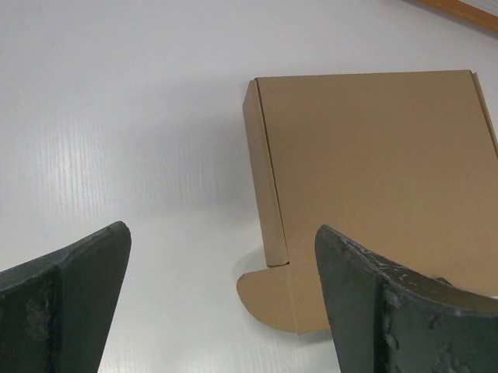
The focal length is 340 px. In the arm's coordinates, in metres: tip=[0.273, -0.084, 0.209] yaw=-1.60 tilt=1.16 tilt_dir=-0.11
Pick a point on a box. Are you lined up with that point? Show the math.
Box: at (380, 163)
Going straight down, the gripper lands at: (195, 257)
Error right in the image ≈ 0.174 m
Error up in the image ≈ 0.088 m
Image right, in the arm's axes = (cos(yaw), sin(yaw)) = (cos(-1.60), sin(-1.60)) = (-0.029, -1.000)
Image up, in the arm's axes = (-sin(yaw), cos(yaw)) = (1.000, -0.029)
Move = error right · image right + error up · image up = 0.174 · (-0.029, -1.000) + 0.088 · (1.000, -0.029) = (0.083, -0.177) m
Goal = tip + move = (0.273, -0.084) + (0.083, -0.177) = (0.356, -0.261) m
Distance to move = √(0.083² + (-0.177)²) = 0.195 m
Lined up (within 0.02 m)? 0.195 ≥ 0.02, so no
